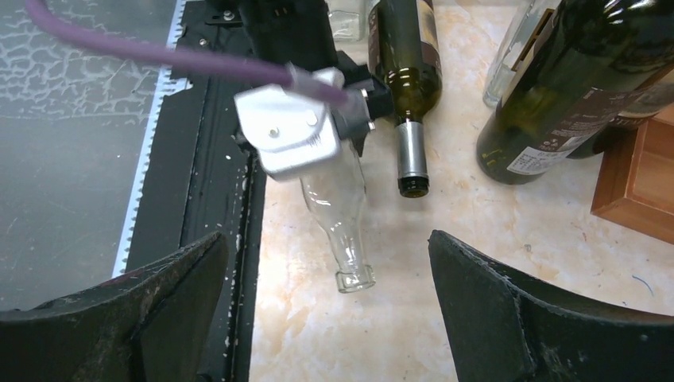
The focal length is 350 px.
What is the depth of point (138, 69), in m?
0.434
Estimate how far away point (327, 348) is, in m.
0.312
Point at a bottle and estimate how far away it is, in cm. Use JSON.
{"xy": [600, 55], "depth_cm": 19.4}
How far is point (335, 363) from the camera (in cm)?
30.7
